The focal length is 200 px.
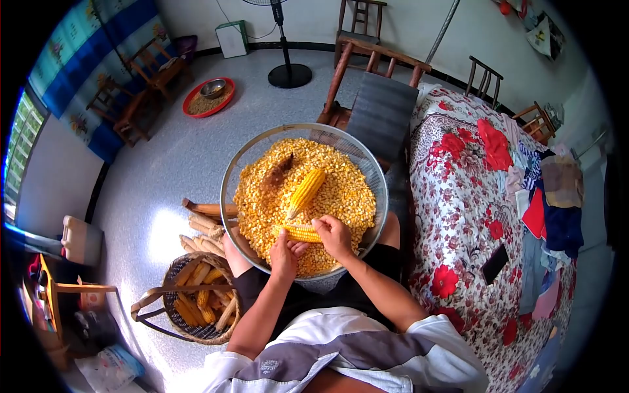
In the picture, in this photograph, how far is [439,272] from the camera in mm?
529

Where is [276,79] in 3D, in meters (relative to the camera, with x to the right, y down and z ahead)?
(-0.306, -0.991, 1.451)

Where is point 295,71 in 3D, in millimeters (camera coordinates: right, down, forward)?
(-147, -1073, 1464)

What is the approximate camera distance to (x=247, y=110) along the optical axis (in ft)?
4.344

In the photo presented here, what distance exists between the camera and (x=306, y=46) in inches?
60.32

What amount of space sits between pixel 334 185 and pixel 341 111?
454 millimetres

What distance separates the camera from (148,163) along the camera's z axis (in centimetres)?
117.4

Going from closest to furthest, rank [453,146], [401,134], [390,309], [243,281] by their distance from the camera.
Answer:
1. [390,309]
2. [243,281]
3. [453,146]
4. [401,134]

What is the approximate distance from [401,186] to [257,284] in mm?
939

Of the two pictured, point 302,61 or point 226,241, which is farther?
point 302,61

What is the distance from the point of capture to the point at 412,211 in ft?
2.720

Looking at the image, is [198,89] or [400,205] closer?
[400,205]

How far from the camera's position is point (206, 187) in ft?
3.618

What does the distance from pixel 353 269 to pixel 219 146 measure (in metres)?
1.153

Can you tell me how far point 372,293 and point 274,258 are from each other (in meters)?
0.253

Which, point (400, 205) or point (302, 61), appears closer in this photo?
point (400, 205)

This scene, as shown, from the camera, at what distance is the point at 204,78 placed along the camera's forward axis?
1.529m

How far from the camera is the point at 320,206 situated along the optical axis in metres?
0.600

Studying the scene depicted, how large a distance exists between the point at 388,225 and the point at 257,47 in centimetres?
217.7

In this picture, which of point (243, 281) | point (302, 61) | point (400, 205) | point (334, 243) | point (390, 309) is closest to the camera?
point (390, 309)

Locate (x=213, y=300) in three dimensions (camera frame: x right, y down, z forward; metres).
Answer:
(-0.442, 0.453, 0.735)

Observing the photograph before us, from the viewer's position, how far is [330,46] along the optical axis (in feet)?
4.803

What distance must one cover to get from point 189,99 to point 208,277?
4.815 ft
